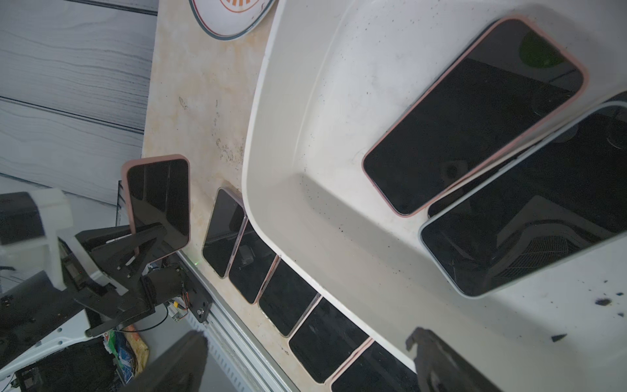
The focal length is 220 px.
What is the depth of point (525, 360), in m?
0.189
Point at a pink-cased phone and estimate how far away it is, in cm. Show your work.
Pixel: (474, 115)
Endpoints: (439, 77), (501, 156)
Span in the image = √((501 − 439)² + (156 − 77)²) = 100 px
Real span ≈ 7.6 cm
Depth = focal length × real span ÷ span in the image = 220 × 7.6 ÷ 100 = 16.7 cm
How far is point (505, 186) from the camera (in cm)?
16.9
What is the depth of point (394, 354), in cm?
17.6
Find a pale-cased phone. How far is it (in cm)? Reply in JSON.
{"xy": [529, 204], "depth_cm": 16.4}
